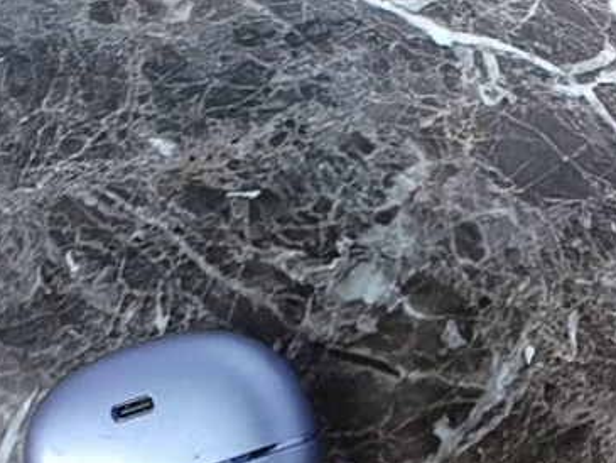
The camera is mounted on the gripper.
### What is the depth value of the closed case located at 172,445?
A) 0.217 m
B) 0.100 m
B

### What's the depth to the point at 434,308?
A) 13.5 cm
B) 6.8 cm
A

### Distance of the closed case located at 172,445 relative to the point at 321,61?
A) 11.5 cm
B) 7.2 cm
A

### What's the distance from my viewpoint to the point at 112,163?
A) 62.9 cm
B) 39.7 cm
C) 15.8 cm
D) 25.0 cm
C

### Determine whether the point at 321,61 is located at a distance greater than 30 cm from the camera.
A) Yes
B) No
B

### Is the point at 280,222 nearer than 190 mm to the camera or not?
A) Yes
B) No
A

